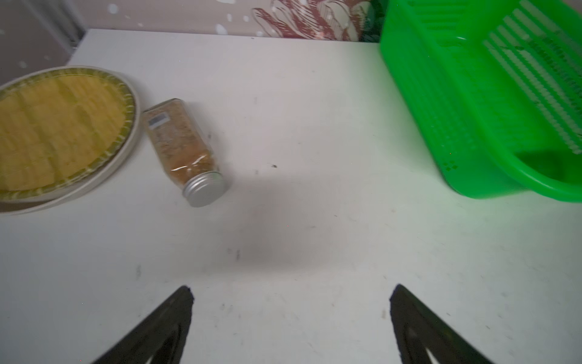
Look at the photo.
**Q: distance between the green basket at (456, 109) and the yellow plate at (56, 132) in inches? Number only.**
18.6

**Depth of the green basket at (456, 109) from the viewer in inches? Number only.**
8.8

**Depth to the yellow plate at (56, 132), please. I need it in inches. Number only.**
9.9

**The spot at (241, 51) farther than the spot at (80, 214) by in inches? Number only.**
5.3

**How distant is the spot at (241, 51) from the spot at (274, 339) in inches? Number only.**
15.4

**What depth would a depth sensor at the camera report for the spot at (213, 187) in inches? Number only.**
8.3

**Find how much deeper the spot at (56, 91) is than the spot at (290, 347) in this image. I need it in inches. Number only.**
3.2

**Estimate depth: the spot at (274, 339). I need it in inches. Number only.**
7.4

